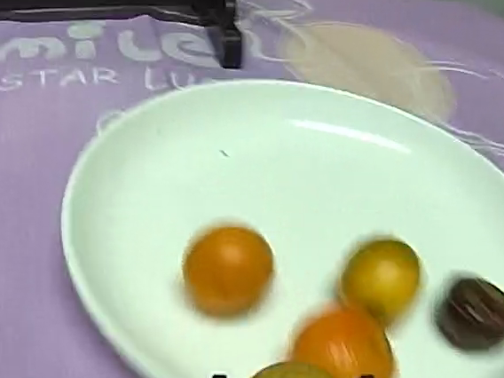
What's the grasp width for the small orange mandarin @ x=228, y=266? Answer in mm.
About 36 mm.
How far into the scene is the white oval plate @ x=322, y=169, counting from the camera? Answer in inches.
About 13.0 in.
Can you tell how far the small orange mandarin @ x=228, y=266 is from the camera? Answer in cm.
About 21.3 cm.
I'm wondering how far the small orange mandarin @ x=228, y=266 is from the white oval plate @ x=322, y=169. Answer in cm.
About 13.7 cm.
